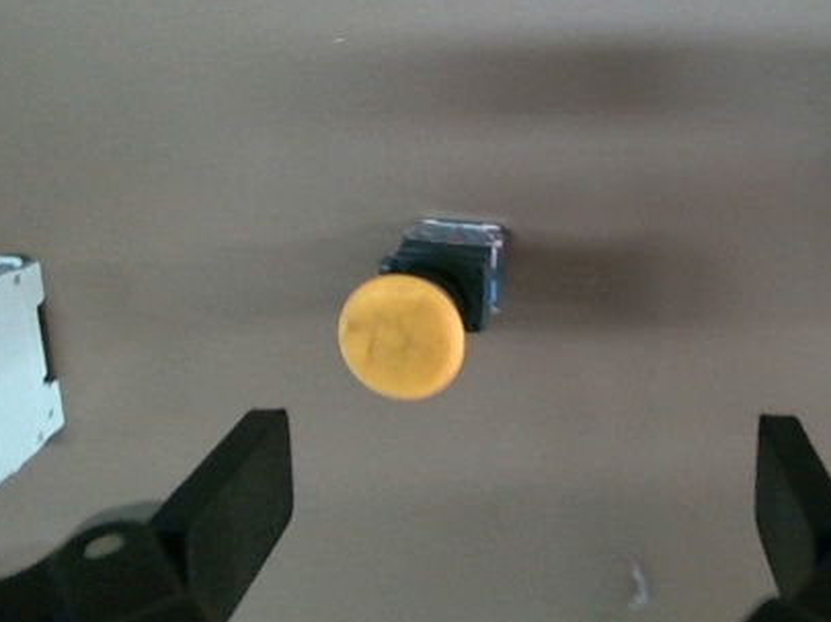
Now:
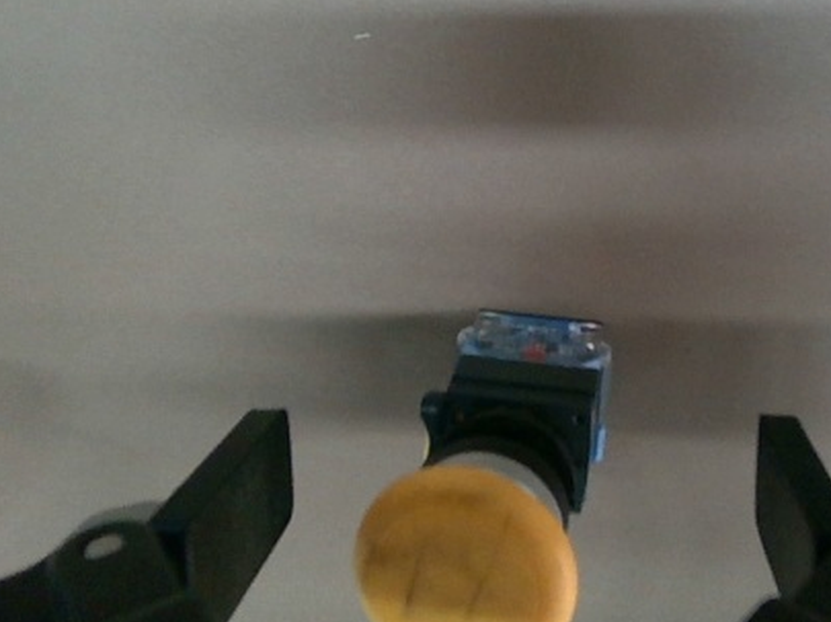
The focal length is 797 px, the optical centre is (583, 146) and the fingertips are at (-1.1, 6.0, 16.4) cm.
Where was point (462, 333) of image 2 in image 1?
[408, 229]
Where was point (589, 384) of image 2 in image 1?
[485, 253]
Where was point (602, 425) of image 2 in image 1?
[493, 279]
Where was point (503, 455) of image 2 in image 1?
[424, 278]
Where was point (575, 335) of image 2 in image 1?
[482, 231]
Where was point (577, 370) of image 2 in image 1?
[478, 247]
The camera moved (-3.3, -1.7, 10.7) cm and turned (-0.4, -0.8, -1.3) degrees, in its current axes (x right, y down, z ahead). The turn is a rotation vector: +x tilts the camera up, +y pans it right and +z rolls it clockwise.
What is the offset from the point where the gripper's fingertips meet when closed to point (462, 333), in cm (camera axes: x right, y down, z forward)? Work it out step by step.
Same point in image 1: (408, 229)
Lens distortion: small
Corrected for the turn = (408, 229) rotated by (0.4, 0.8, 1.3) degrees = (418, 219)
Disparity in y = 219 - 333 = -114 px
Pixels from centre = 219 - 146 = 73 px
Depth = (focal length * move down - pixels from centre * move ahead) / disparity = (797 * (-1.7) - 73 * 10.7) / (-114) = (-1354.9 - 781.1) / (-114) = -2136 / (-114) = 18.7 cm
Right of the camera = (x - centre x) * depth / focal length = (462 - 583) * 18.7 / 797 = -2.8 cm
Down from the camera = (y - centre y) * depth / focal length = (333 - 146) * 18.7 / 797 = 4.4 cm
Offset = (right, down, depth) - fingertips = (-2.8, 4.4, 18.7) - (-1.1, 6.0, 16.4) = (-1.7, -1.6, 2.3) cm
Between the fingers? no
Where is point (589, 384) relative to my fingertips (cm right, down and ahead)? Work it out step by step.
Same point in image 1: (485, 253)
Lens distortion: small
Corrected for the turn = (485, 253) rotated by (0.4, 0.8, 1.3) degrees = (494, 245)
Disparity in y = 245 - 384 = -139 px
Pixels from centre = 245 - 146 = 99 px
Depth = (focal length * move down - pixels from centre * move ahead) / disparity = (797 * (-1.7) - 99 * 10.7) / (-139) = (-1354.9 - 1059.3) / (-139) = -2414.2 / (-139) = 17.4 cm
Right of the camera = (x - centre x) * depth / focal length = (589 - 583) * 17.4 / 797 = 0.1 cm
Down from the camera = (y - centre y) * depth / focal length = (384 - 146) * 17.4 / 797 = 5.2 cm
Offset = (right, down, depth) - fingertips = (0.1, 5.2, 17.4) - (-1.1, 6.0, 16.4) = (1.2, -0.8, 1.0) cm
Between the fingers? maybe
